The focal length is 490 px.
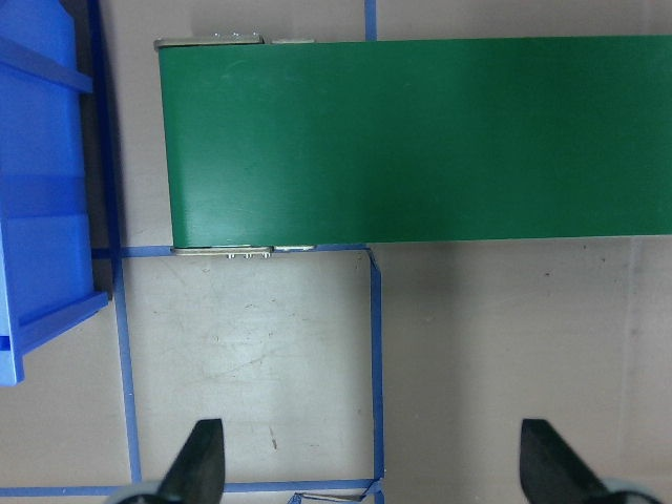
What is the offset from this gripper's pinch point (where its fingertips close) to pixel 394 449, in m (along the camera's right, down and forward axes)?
(0.041, 0.138, 0.319)

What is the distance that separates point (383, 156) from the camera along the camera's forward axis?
36.9cm

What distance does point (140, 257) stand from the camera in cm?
45.1

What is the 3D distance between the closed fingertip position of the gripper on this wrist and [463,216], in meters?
0.245

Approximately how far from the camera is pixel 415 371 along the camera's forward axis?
1.535 feet

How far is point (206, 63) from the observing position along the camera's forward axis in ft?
1.181

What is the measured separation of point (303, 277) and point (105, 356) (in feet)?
0.674

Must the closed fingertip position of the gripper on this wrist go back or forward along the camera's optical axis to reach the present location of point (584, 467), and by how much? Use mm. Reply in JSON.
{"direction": "back", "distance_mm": 44}

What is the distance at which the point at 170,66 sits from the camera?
360 millimetres

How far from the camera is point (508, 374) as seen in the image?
469 millimetres

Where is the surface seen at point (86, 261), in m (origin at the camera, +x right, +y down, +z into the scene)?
(-0.223, 0.009, 0.425)

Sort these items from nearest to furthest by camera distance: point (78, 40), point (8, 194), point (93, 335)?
1. point (8, 194)
2. point (78, 40)
3. point (93, 335)

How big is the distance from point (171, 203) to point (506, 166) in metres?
0.259

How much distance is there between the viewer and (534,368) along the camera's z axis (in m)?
0.468

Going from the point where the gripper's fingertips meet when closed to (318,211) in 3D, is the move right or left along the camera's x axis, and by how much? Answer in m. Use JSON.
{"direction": "left", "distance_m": 0.029}

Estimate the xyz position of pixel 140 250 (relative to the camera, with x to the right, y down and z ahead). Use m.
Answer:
(-0.186, -0.001, 0.450)

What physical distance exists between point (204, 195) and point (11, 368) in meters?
0.174

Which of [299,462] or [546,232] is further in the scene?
[299,462]

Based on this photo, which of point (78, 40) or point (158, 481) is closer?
point (78, 40)

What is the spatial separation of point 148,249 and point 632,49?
1.412 feet

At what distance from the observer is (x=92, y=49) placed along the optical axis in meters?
0.424

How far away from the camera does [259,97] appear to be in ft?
1.192

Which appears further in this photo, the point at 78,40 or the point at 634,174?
the point at 78,40

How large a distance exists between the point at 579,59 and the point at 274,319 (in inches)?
13.07

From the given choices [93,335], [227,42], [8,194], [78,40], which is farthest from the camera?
[93,335]

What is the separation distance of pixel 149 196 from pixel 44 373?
20.2 cm

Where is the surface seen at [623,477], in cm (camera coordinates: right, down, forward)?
(28.4, 22.7, 48.5)
